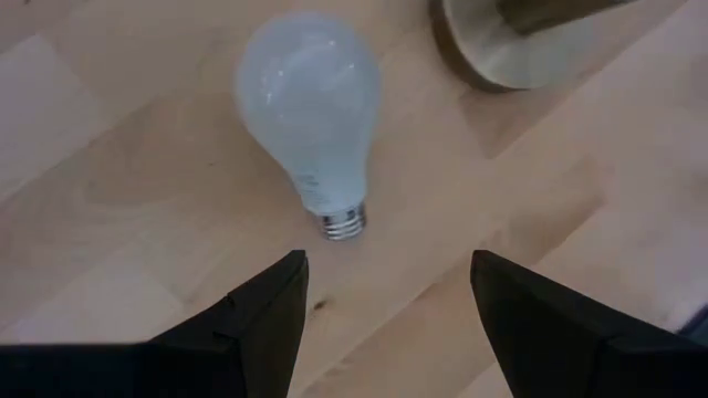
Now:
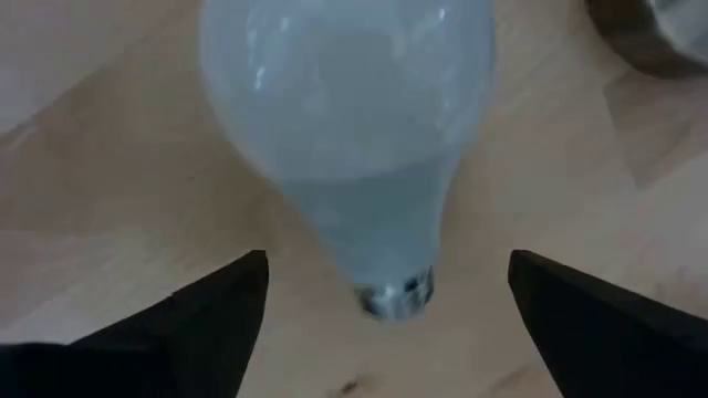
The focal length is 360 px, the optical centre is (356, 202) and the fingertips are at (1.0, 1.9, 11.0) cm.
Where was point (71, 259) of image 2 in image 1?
[133, 219]
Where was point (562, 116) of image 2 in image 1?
[434, 117]
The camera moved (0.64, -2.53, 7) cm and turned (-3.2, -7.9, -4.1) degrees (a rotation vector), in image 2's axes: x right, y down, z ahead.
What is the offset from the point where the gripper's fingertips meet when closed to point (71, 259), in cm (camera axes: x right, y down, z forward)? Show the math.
In image 1: (133, 219)
Lens distortion: small
Without the rotation = (133, 219) rotated by (3.2, 7.9, 4.1) degrees = (197, 185)
Shift in x = 197 − 71 = 126 px
Pixels from centre = 197 − 356 = -159 px
Depth = (focal length × move right − pixels from centre × move ahead) / shift = (360 × 0.64 − (-159) × 7) / 126 = (230.4 − (-1113)) / 126 = 1343.4 / 126 = 10.7 cm
Right of the camera = (x − centre x) × depth / focal length = (71 − 356) × 10.7 / 360 = -8.5 cm
Down from the camera = (y − centre y) × depth / focal length = (259 − 202) × 10.7 / 360 = 1.7 cm
Offset = (right, down, depth) − fingertips = (-8.5, 1.7, 10.7) − (1.0, 1.9, 11.0) = (-9.5, -0.2, -0.3) cm
Would closing now pinch that exact spot? no
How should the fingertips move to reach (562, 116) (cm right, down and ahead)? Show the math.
In image 1: (434, 117)
Lens distortion: small
Without the rotation = (434, 117) rotated by (3.2, 7.9, 4.1) degrees = (497, 99)
Shift in x = 497 − 562 = -65 px
Pixels from centre = 497 − 356 = 141 px
Depth = (focal length × move right − pixels from centre × move ahead) / shift = (360 × 0.64 − 141 × 7) / (-65) = (230.4 − 987) / (-65) = -756.6 / (-65) = 11.6 cm
Right of the camera = (x − centre x) × depth / focal length = (562 − 356) × 11.6 / 360 = 6.6 cm
Down from the camera = (y − centre y) × depth / focal length = (116 − 202) × 11.6 / 360 = -2.8 cm
Offset = (right, down, depth) − fingertips = (6.6, -2.8, 11.6) − (1.0, 1.9, 11.0) = (5.6, -4.7, 0.6) cm
Would closing now pinch that exact spot? no
